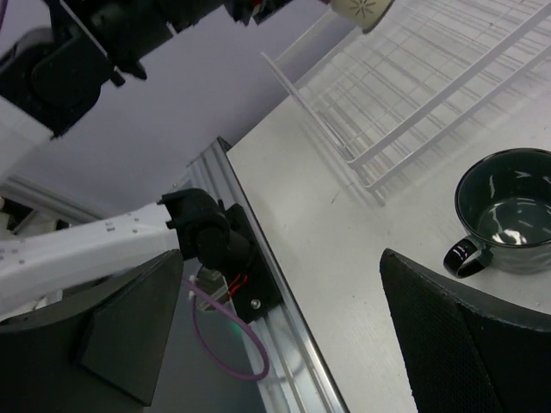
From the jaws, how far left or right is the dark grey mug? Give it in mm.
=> Right: 220 mm
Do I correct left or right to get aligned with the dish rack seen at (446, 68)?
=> Right
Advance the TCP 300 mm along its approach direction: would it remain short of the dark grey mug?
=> No
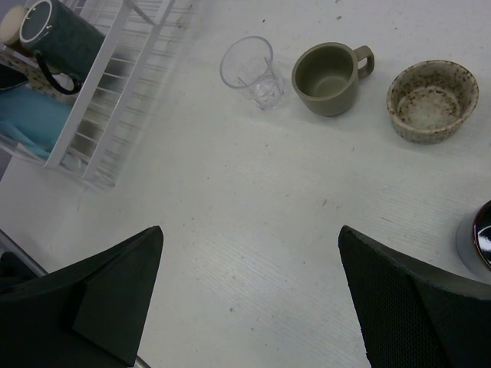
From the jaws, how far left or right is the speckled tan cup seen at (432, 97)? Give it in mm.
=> Right: 179 mm
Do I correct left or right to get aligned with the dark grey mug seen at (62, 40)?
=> Left
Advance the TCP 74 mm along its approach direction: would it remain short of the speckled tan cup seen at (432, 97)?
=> Yes
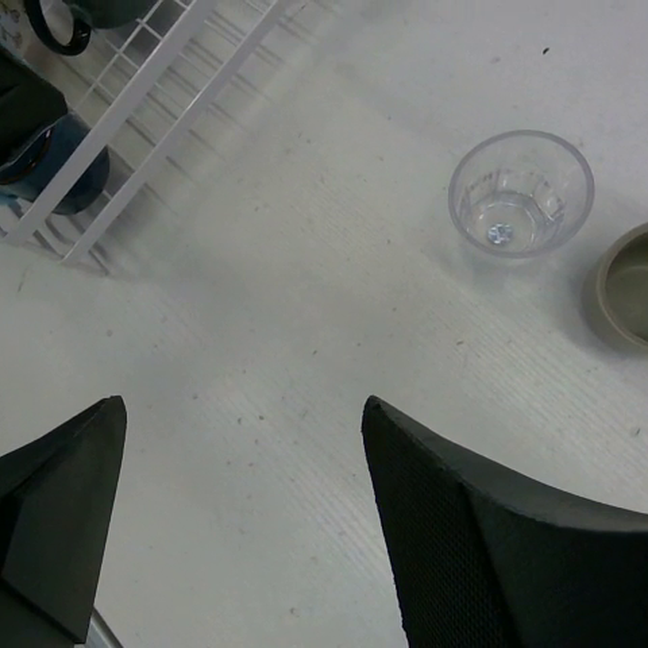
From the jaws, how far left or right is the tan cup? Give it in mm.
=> Right: 210 mm
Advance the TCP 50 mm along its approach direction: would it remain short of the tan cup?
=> Yes
